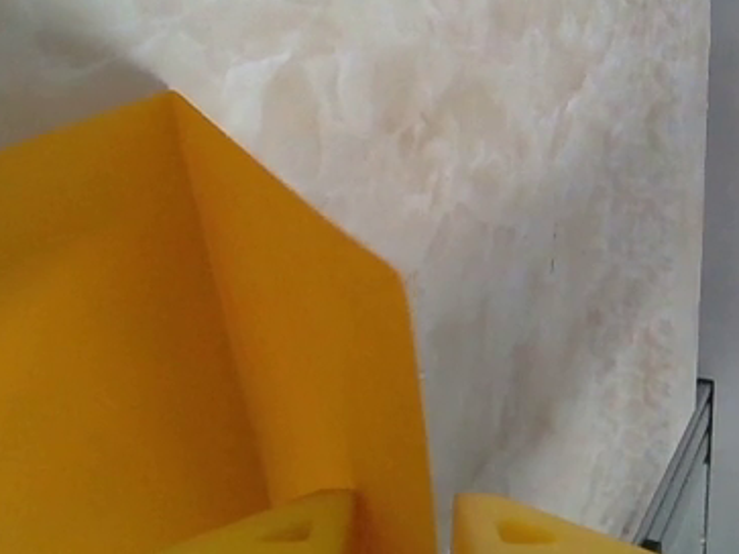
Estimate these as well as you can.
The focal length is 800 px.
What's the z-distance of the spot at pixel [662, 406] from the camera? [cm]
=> 52.6 centimetres
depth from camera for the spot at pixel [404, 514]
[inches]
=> 3.2 inches
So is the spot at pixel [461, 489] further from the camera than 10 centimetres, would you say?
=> yep
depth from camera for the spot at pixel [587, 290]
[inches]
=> 14.4 inches
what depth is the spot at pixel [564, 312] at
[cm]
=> 33.9 centimetres
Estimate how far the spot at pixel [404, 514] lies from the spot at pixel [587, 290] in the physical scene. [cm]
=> 29.9 centimetres
